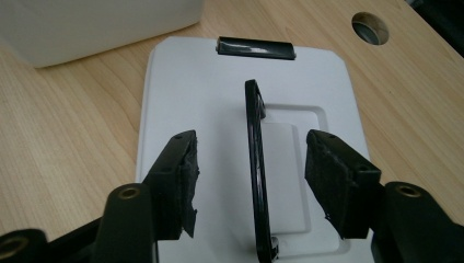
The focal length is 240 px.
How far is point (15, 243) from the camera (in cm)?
5.4
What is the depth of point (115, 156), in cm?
18.2
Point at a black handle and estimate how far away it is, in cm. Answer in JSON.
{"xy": [255, 164], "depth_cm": 12.8}
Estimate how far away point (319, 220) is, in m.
0.17
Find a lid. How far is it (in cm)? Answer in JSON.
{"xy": [181, 99], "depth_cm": 17.8}
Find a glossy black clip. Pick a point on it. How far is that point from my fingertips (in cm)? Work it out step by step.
Where the fingertips would meet: pixel (250, 145), depth ~ 11.2 cm
Glossy black clip: pixel (255, 47), depth ~ 20.4 cm
Ahead = object depth - fingertip depth = 20.4 - 11.2 = 9.2 cm
Right of the fingertips ~ 1.2 cm
Down from the fingertips ~ -7.8 cm
Total distance = sqrt(ahead**2 + right**2 + down**2) = sqrt(9.2**2 + 1.2**2 + (-7.8)**2) = 12.1 cm
